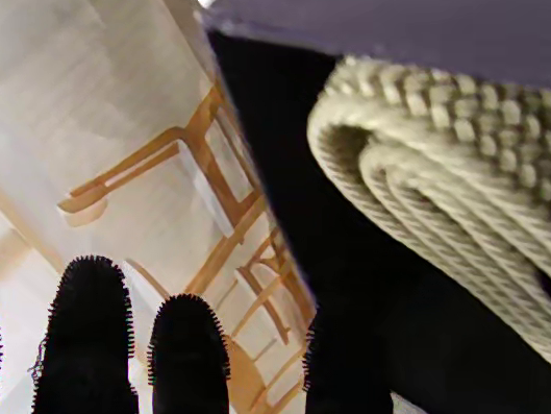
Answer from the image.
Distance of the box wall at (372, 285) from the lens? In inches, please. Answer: 7.7 in
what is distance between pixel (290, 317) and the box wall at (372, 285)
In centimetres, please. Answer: 55.0 cm
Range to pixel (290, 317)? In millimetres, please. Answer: 733 mm
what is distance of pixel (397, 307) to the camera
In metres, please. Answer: 0.201 m
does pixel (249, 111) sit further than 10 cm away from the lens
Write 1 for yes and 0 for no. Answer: 1
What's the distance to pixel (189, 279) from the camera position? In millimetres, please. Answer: 596 mm
